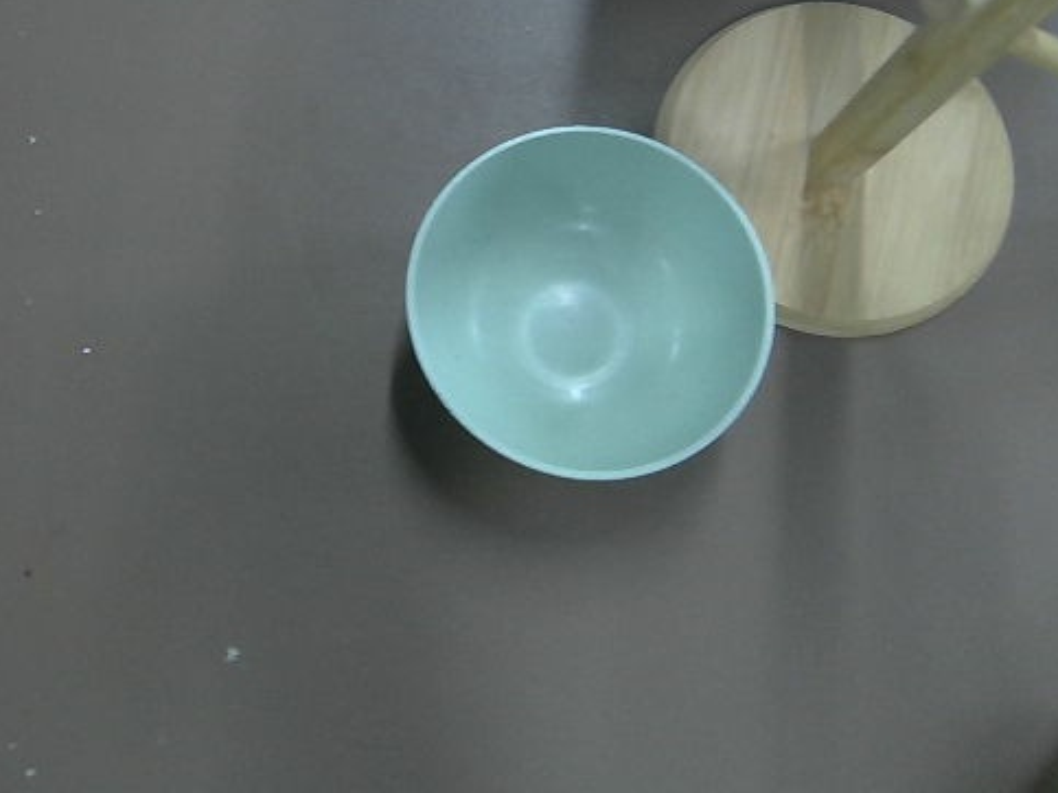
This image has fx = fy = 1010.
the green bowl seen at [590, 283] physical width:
13 cm
